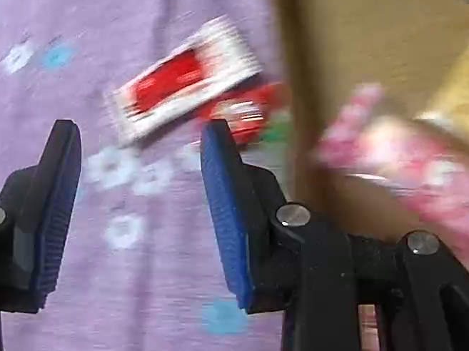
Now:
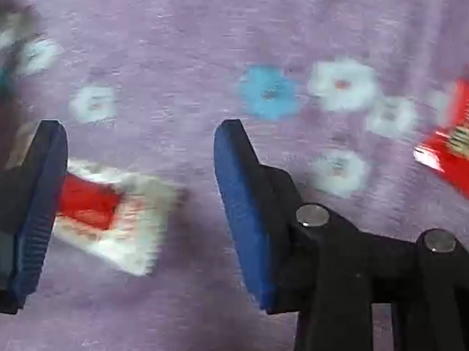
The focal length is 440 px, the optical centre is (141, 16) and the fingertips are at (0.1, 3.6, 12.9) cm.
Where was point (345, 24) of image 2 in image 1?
[106, 125]
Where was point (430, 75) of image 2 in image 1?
[178, 135]
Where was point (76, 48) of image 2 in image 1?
out of view
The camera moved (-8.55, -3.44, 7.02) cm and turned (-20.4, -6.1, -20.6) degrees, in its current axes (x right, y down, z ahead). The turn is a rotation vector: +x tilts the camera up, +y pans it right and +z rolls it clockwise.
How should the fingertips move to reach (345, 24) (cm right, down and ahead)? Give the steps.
Match in image 1: (106, 125)
Lens distortion: too large to triangulate
Depth ≈ 17.3 cm
Right of the camera ≈ 8.7 cm
Down from the camera ≈ 0.3 cm
From the fingertips = (right, down, depth) - fingertips = (8.7, 0.3, 17.3) - (0.1, 3.6, 12.9) = (8.6, -3.3, 4.4) cm
Between the fingers? no
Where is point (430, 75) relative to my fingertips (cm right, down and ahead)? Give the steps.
Match in image 1: (178, 135)
Lens distortion: too large to triangulate
Depth ≈ 15.1 cm
Right of the camera ≈ 11.9 cm
Down from the camera ≈ 2.4 cm
From the fingertips = (right, down, depth) - fingertips = (11.9, 2.4, 15.1) - (0.1, 3.6, 12.9) = (11.8, -1.2, 2.2) cm
Between the fingers? no
